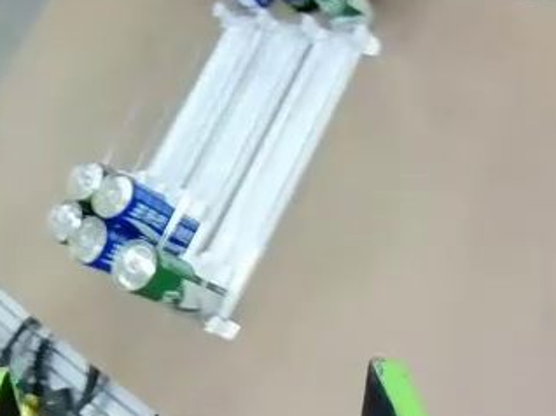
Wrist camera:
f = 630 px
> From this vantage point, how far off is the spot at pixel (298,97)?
74.6 centimetres
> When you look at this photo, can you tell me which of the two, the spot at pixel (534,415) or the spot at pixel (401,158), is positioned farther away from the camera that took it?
the spot at pixel (401,158)
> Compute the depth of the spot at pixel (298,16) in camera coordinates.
79.8 centimetres
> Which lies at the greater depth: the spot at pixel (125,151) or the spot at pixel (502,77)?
the spot at pixel (125,151)
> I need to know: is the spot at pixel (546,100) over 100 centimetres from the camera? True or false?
false
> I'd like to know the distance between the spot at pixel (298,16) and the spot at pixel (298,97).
12.6 centimetres
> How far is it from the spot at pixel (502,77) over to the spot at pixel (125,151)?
51.1 centimetres
